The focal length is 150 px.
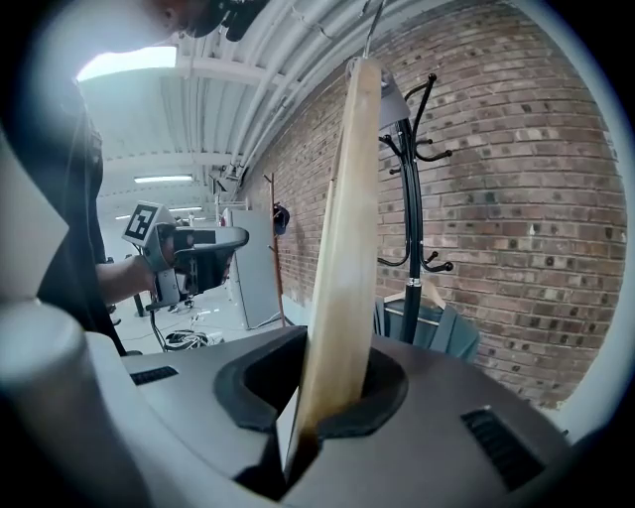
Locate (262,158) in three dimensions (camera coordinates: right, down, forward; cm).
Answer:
(-88.6, -152.5, 216.9)

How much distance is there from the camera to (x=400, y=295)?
21.14 inches

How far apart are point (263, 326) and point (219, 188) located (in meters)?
2.85

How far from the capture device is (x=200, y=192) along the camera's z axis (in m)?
3.37

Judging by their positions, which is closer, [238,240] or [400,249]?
[238,240]

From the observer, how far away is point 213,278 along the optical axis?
0.22m

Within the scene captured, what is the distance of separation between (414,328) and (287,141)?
1.99 m

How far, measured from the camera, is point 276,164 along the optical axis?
5.819 feet

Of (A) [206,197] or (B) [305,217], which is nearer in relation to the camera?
(B) [305,217]

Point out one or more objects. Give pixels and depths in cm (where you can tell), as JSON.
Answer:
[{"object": "rack", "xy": [409, 197], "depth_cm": 40.6}, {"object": "hanger", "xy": [341, 248]}]

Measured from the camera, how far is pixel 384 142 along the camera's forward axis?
0.42 metres

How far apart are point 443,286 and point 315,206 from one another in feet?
3.47

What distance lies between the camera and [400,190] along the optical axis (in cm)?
67.8

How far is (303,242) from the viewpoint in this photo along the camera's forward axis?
1.47m

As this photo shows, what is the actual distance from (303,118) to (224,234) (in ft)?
5.45

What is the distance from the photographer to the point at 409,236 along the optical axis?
0.42 meters

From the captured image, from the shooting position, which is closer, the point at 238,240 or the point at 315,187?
the point at 238,240

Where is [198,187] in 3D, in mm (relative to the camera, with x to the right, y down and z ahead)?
(-3199, -1742, 3304)
